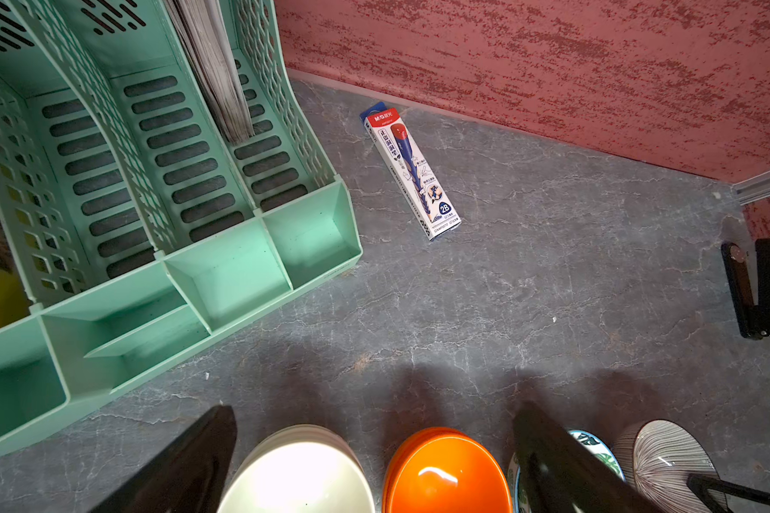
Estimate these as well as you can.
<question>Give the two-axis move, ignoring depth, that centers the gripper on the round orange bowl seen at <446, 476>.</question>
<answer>The move is 70 mm to the right and 218 mm down.</answer>
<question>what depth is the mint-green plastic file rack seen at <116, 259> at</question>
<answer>Its depth is about 294 mm.</answer>
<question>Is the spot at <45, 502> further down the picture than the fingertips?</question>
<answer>Yes.</answer>
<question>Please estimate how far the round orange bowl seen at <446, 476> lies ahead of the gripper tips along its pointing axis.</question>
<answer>96 mm in the pointing direction.</answer>
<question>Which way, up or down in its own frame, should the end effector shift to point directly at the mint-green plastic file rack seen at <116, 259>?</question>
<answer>To aim directly at the mint-green plastic file rack seen at <116, 259>, the end effector must shift, in its own frame, down.</answer>
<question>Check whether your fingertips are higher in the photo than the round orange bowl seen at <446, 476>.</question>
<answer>Yes.</answer>
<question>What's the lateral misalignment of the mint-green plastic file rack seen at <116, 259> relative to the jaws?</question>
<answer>Looks like 261 mm to the left.</answer>
